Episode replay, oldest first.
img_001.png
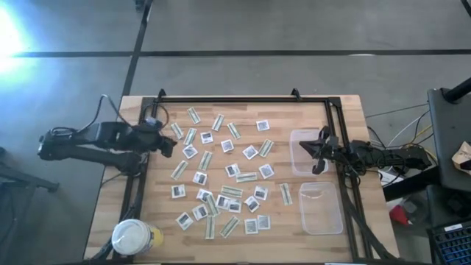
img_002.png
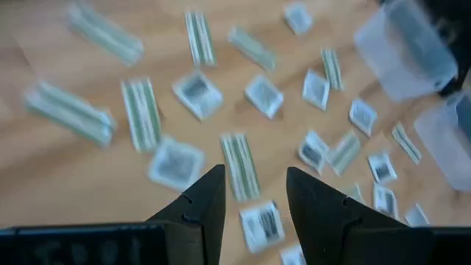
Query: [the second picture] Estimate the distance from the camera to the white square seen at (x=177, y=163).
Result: 10.6 inches
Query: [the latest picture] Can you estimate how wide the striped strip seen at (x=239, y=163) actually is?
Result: 1.2 inches
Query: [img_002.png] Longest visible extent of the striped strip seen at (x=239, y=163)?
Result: 3.2 inches
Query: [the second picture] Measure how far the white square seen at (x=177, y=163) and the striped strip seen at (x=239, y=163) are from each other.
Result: 2.9 inches
